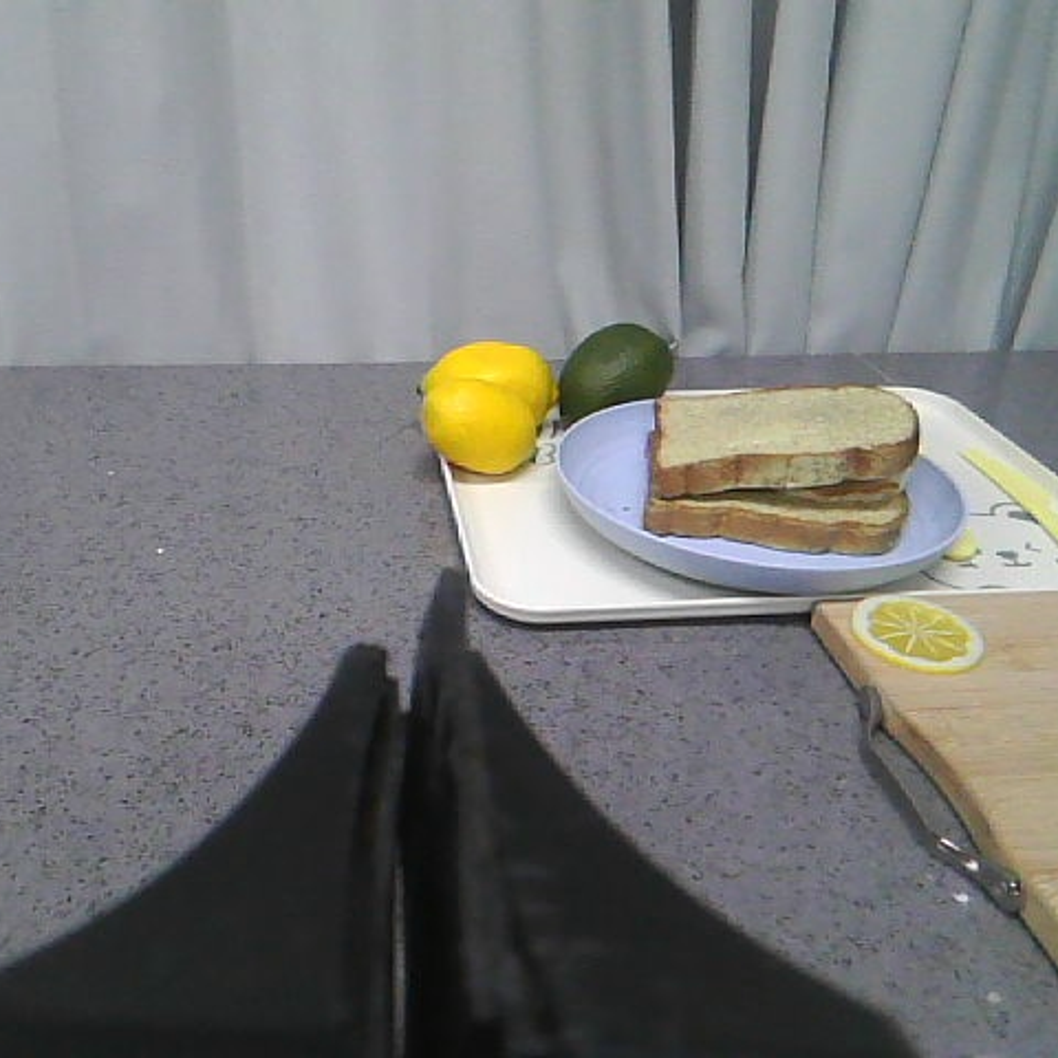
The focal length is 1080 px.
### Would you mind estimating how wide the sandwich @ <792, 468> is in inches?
5 inches

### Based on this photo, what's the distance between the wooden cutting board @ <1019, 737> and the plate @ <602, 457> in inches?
11 inches

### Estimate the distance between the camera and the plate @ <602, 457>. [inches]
26 inches

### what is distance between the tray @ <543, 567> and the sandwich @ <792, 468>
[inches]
6 inches

